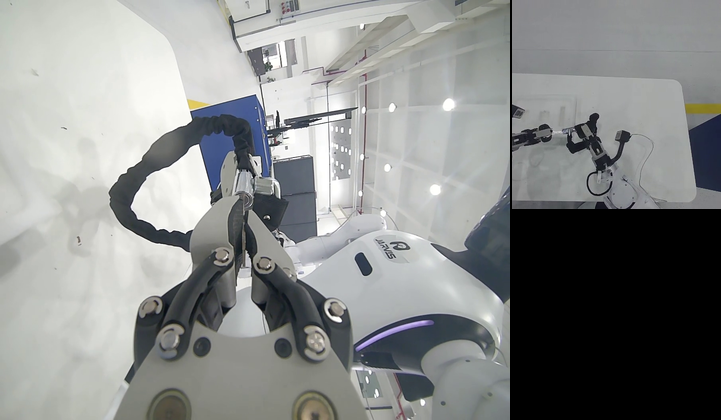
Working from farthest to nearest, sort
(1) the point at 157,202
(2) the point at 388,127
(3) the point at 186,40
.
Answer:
(2) the point at 388,127, (3) the point at 186,40, (1) the point at 157,202

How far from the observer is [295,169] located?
377.4 centimetres

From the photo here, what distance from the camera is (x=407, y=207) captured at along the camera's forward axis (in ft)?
16.724

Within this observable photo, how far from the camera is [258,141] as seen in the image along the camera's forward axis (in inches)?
33.75

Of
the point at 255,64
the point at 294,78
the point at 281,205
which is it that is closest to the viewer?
the point at 281,205

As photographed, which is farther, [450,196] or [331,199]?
[331,199]

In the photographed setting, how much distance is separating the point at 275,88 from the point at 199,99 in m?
5.440

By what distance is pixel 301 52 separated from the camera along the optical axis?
241.02 inches

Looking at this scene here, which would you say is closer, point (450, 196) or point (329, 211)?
point (450, 196)

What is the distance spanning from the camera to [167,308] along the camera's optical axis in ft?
0.250

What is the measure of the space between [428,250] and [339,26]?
6.195 m

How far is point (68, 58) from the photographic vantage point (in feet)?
0.788

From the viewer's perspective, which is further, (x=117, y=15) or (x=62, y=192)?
(x=117, y=15)

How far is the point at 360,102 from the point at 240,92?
4429 mm

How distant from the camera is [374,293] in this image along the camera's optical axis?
34.4 cm

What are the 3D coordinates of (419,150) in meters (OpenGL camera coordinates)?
(4.345, 1.558, -4.473)

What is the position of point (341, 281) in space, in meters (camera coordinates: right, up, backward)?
(0.217, -0.153, -0.418)

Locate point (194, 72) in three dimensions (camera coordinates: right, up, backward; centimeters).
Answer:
(-62.0, 177.3, -232.8)

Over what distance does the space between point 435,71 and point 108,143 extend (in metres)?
6.298

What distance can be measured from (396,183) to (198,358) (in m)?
7.027

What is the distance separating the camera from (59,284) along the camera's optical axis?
0.207 metres

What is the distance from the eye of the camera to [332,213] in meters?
6.811

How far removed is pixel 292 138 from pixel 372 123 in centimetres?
262.6
